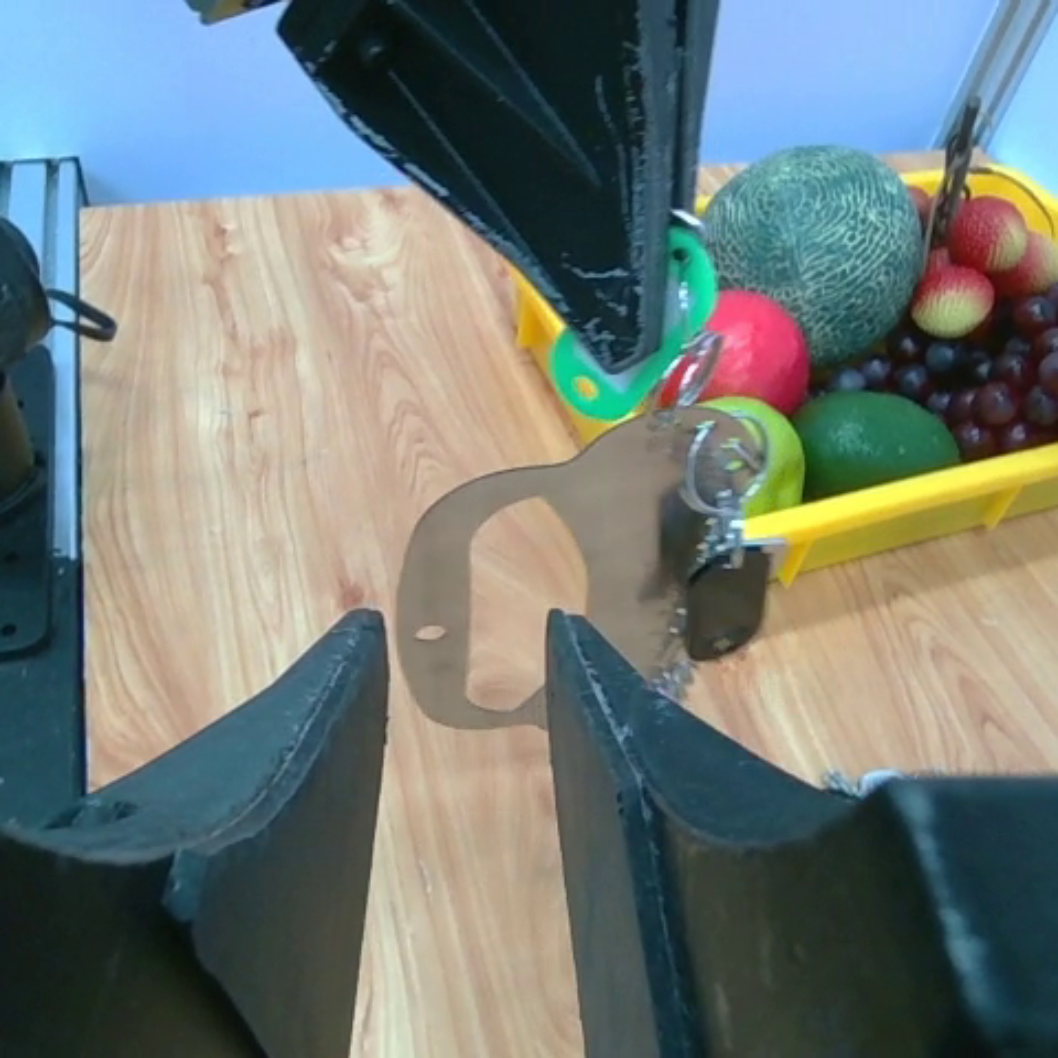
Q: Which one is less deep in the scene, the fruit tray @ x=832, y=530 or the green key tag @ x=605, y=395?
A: The green key tag.
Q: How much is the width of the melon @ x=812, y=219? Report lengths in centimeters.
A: About 11.1 cm.
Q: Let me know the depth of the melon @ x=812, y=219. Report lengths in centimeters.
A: About 47.1 cm.
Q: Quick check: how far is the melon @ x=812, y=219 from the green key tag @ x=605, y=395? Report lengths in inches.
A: About 13.2 in.
